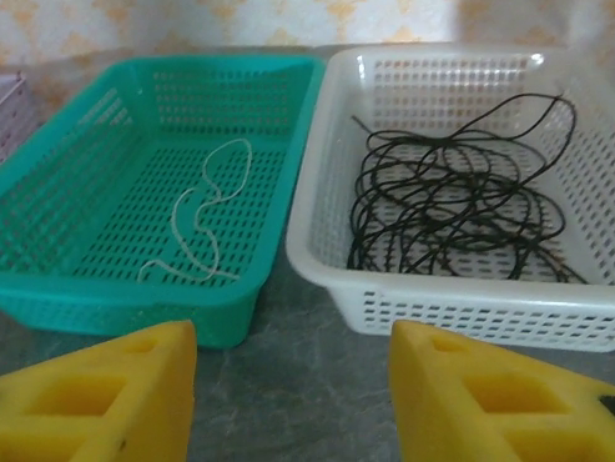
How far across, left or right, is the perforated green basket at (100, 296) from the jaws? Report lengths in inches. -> 4.6 inches left
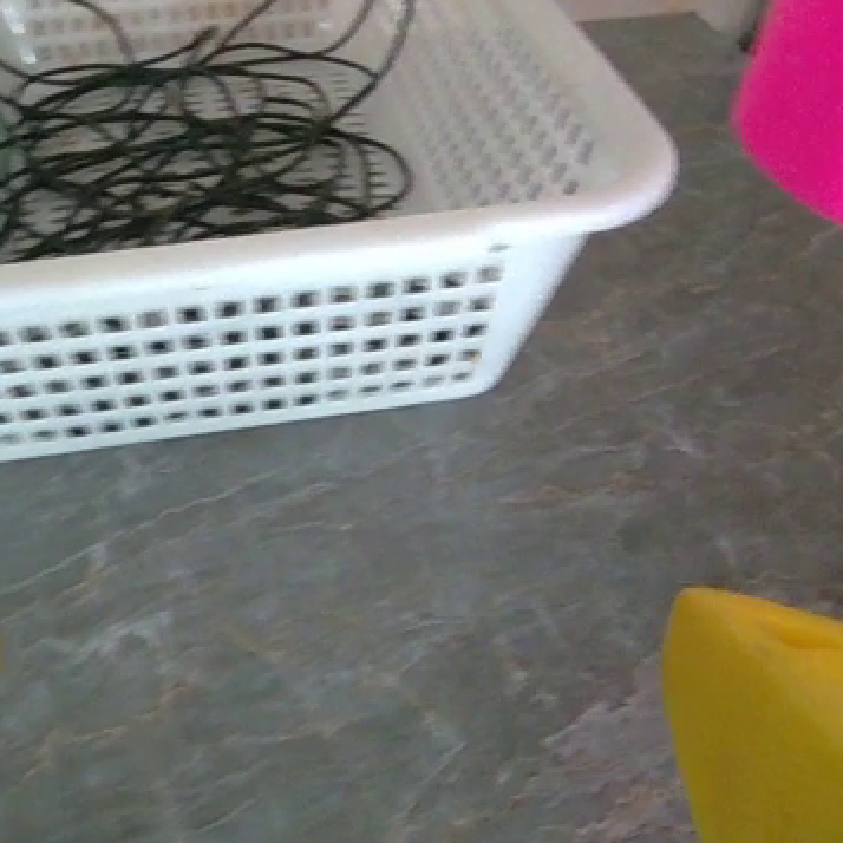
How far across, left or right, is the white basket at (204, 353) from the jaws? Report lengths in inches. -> 1.4 inches left
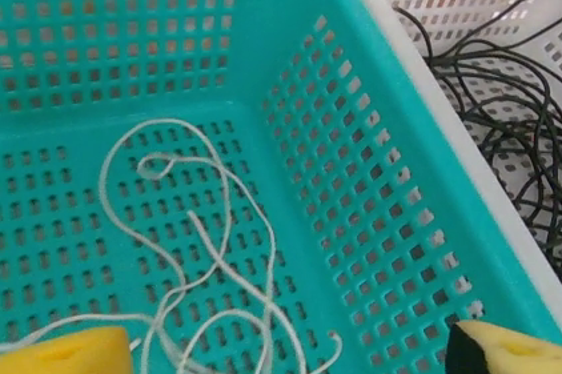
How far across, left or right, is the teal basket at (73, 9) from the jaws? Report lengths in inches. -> 4.1 inches left
